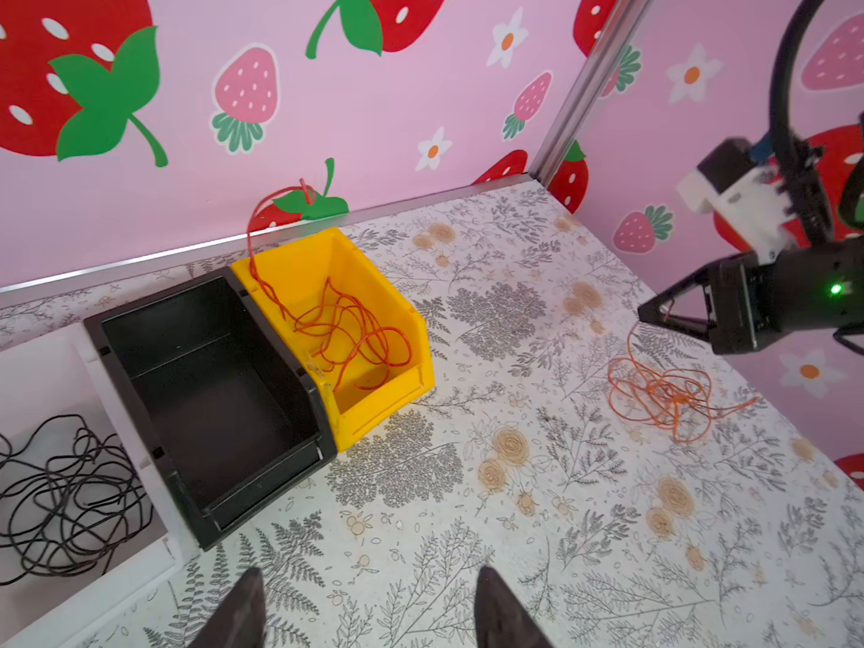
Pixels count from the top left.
Q1. Can you tell how far the white plastic bin located at (9, 629) is from the camera? A rough figure will do. Answer in a sentence.
A1. The white plastic bin located at (9, 629) is at a depth of 249 mm.

Q2. What would a ruler say the black bin located at (214, 388) is, lengthwise? A rough figure will do. Answer in a sentence.
A2. A ruler laid along the black bin located at (214, 388) would read about 182 mm.

Q3. camera to the black bin located at (214, 388) distance pls
A rough figure will do. Answer in a sentence.
A3. The black bin located at (214, 388) lies at roughly 383 mm from the camera.

Q4. Give me the depth of the yellow bin located at (294, 267). A rough figure will do. Answer in a sentence.
A4. From the lens, the yellow bin located at (294, 267) is about 410 mm away.

